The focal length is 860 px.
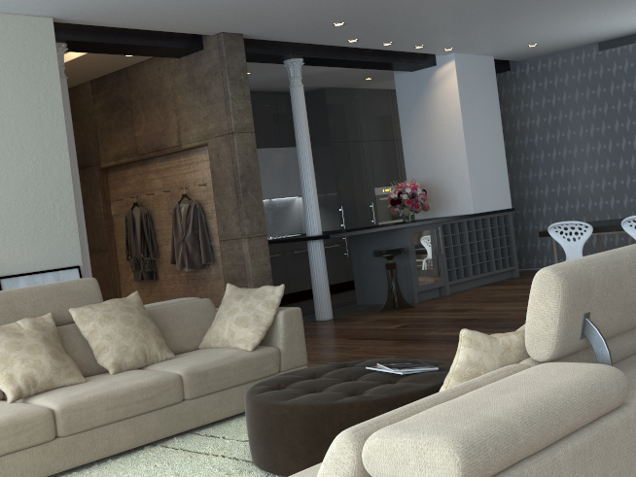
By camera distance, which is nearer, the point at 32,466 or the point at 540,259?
the point at 32,466

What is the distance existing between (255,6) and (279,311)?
122 inches

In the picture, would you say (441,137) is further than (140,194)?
Yes

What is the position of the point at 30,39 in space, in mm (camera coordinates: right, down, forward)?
(-2259, -1567, 6687)

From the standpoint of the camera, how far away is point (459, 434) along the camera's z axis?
1.73 meters

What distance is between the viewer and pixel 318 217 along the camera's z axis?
9520 millimetres

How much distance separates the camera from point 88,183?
9.97m

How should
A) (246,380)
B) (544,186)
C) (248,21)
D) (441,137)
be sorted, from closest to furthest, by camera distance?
1. (246,380)
2. (248,21)
3. (441,137)
4. (544,186)

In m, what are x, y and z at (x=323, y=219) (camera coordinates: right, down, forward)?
(0.08, -0.29, 12.77)

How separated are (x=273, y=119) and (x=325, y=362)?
20.2 feet

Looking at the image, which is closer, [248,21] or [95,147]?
[248,21]

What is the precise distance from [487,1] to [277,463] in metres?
5.79

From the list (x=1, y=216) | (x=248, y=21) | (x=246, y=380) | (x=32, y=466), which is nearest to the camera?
(x=32, y=466)

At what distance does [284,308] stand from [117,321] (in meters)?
1.08

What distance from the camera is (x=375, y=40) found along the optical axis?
9480mm

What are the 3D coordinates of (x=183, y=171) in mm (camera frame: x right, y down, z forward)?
(-1400, -697, 8911)

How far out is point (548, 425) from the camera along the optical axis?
6.21ft

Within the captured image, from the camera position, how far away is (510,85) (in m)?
12.5

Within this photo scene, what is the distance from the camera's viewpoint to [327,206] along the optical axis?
12693 mm

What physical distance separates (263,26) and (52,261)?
3042 millimetres

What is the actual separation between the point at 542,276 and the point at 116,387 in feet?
9.40

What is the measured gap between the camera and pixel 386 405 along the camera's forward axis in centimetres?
368

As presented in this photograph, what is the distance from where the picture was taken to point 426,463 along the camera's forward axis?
67.6 inches
